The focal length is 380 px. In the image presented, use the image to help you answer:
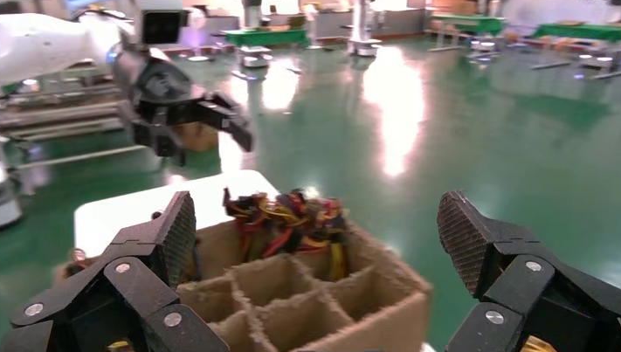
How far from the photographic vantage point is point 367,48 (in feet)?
23.891

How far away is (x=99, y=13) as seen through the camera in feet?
1.882

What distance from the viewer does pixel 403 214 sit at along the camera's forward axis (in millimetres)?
2588

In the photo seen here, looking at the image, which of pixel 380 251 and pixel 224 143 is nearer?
pixel 380 251

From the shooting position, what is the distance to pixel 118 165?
3070 mm

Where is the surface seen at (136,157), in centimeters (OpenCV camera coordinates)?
(-150.5, -15.9, 321.2)

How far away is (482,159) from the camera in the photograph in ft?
11.072

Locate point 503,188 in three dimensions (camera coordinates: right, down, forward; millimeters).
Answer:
(1447, 93, 2933)

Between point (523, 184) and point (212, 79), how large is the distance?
446.8 cm

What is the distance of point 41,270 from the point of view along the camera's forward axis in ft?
6.369

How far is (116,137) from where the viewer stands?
3.567 meters

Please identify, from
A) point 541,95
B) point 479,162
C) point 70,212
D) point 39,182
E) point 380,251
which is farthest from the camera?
point 541,95

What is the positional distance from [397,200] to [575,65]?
5815mm

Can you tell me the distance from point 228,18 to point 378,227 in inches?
237.18

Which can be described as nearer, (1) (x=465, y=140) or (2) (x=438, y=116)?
(1) (x=465, y=140)

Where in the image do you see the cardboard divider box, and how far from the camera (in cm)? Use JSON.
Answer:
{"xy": [371, 317], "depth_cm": 41.5}

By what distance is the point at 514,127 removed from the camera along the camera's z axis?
4073 mm

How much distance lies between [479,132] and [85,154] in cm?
374.6
